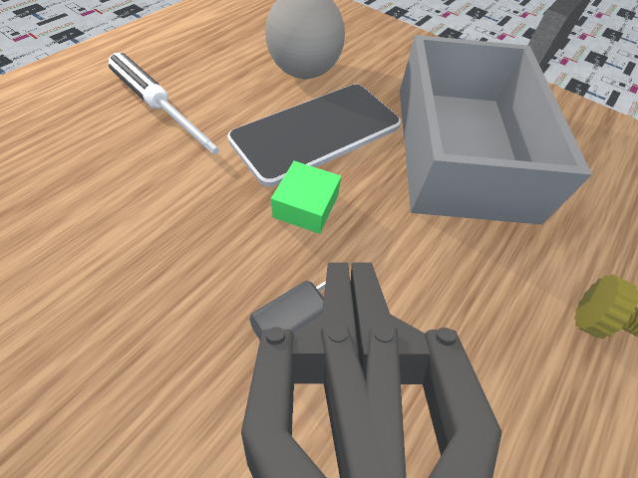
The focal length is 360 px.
Say the depth of the bolt at 608,308.
=> 0.20 meters
Nearer to camera: the block at 305,196, or the bin at 484,121?
=> the block
What is the distance between the camera and the plug at 290,309?
=> 0.20 meters
Quick check: how far is the bin at 484,121 from the ball at 305,36?
=> 0.18 meters
